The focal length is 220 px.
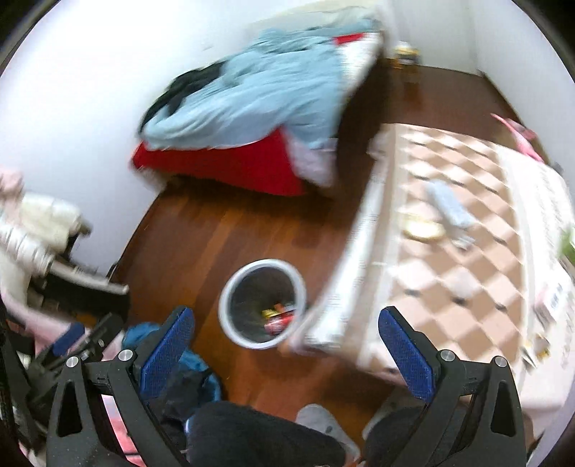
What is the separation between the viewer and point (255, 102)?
61.7 centimetres

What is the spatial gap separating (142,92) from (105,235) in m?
1.199

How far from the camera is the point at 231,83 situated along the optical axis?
0.983m

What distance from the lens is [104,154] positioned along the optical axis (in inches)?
44.97

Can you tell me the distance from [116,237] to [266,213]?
1303 millimetres

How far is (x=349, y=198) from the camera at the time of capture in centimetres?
96.0

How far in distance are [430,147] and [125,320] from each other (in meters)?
1.280

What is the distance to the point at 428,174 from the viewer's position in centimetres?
37.6

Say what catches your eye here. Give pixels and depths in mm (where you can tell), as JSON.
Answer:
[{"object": "blue bag", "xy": [187, 363], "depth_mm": 689}, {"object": "pale blue-grey wrapper", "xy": [449, 208], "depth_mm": 291}, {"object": "round white-rimmed waste bin", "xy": [264, 304], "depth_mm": 757}, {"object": "yellowish scrap", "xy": [422, 228], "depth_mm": 329}, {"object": "bed", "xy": [259, 104], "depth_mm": 609}, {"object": "checkered table", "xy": [478, 266]}]

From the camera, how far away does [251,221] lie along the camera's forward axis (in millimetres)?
1122

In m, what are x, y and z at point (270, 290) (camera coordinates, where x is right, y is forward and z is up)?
(-0.052, 0.735, -0.155)

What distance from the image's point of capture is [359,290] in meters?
0.326

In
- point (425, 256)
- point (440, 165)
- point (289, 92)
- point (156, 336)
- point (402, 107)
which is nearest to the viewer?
point (156, 336)

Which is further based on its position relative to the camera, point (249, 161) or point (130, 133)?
point (130, 133)

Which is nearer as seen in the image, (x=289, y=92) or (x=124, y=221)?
(x=289, y=92)

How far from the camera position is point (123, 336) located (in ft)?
2.313

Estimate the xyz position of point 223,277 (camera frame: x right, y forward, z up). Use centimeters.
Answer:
(-29.3, 101.6, -15.9)

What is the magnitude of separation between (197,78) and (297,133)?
4.571 ft
